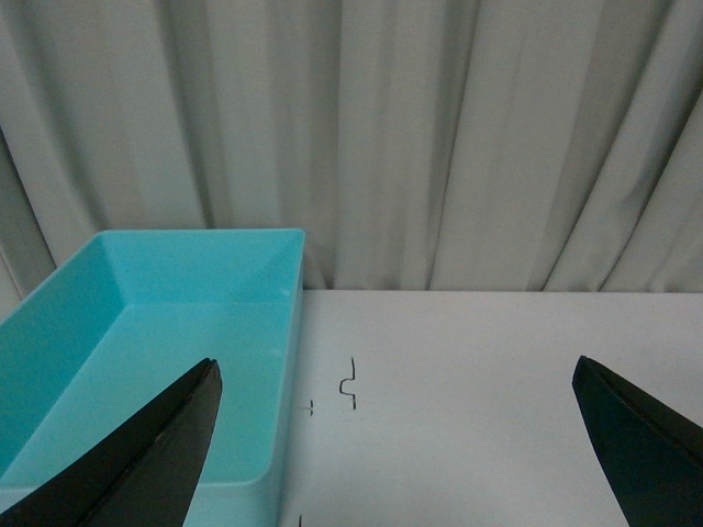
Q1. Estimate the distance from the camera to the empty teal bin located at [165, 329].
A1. 20.1 in.

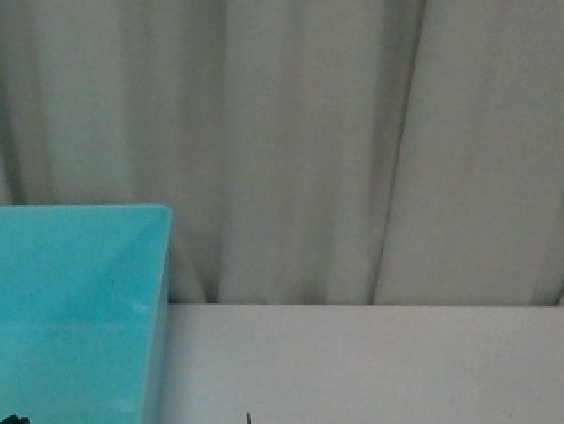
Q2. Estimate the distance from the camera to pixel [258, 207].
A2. 21.2 in.

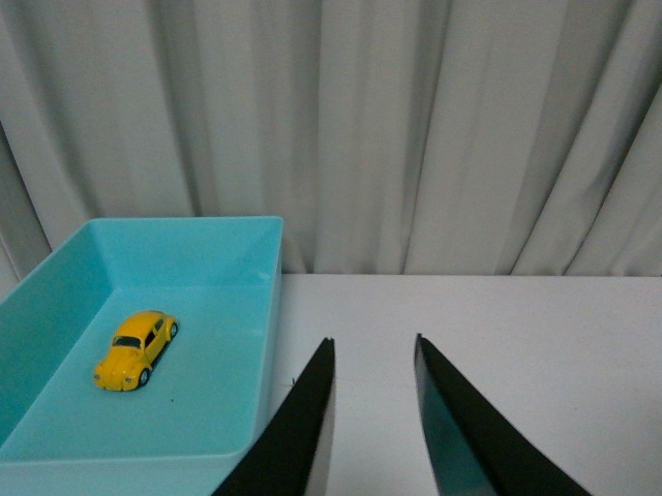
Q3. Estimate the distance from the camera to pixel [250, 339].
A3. 18.4 in.

